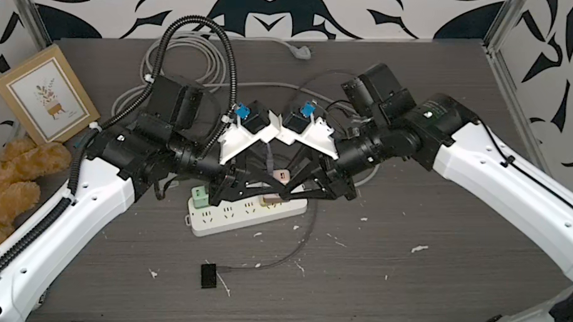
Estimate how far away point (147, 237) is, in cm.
90.2
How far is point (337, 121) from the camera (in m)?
0.649
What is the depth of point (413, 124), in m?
0.548
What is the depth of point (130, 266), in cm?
87.6
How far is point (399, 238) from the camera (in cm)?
90.9
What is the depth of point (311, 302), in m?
0.838
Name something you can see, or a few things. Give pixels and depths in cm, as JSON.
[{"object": "wooden picture frame", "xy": [44, 93], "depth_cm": 98.6}]
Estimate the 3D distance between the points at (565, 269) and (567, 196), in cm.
7.1
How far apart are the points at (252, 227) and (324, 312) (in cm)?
19.5
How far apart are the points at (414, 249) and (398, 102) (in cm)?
42.0
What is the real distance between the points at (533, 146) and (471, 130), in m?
0.697
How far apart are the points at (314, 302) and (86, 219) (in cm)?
51.6
